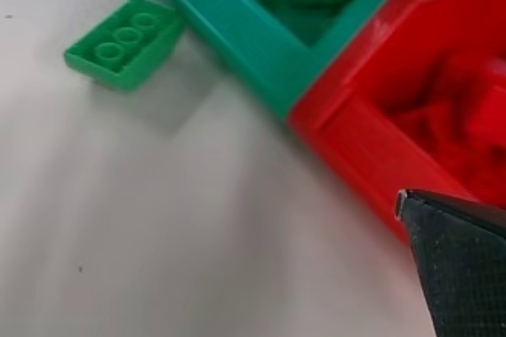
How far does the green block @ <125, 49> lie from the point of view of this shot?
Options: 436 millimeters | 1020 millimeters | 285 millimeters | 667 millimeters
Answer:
285 millimeters
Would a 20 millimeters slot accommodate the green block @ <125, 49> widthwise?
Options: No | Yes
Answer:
No
